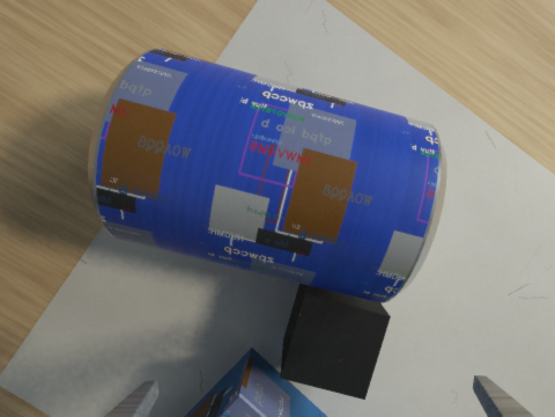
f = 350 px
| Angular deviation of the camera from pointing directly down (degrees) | 5 |
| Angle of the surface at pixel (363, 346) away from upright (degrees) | 90 |
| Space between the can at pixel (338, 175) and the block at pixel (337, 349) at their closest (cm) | 0.5 |
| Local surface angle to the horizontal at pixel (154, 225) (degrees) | 40 |
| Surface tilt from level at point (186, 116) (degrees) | 17 |
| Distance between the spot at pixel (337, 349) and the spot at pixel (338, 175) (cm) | 8.0 |
